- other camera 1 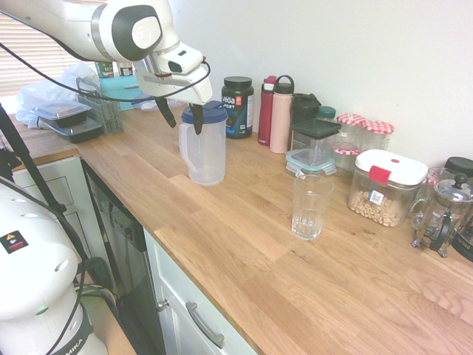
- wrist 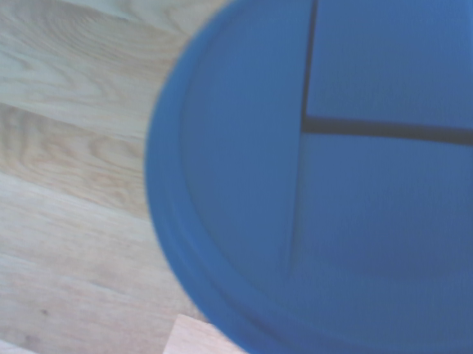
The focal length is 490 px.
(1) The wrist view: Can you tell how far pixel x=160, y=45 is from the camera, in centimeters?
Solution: Pixel x=160, y=45 lies at roughly 39.1 cm from the camera.
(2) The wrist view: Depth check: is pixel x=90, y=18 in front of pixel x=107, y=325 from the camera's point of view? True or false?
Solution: false
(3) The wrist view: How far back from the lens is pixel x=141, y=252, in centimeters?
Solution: Along the camera's viewing axis, pixel x=141, y=252 is 33.2 cm out.
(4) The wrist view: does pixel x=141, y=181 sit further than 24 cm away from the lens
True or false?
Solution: true
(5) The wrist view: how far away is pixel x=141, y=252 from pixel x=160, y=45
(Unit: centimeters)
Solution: Pixel x=160, y=45 and pixel x=141, y=252 are 16.4 cm apart.
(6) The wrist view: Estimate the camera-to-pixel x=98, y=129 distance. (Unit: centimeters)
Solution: Measured from the camera, pixel x=98, y=129 is 36.5 cm away.
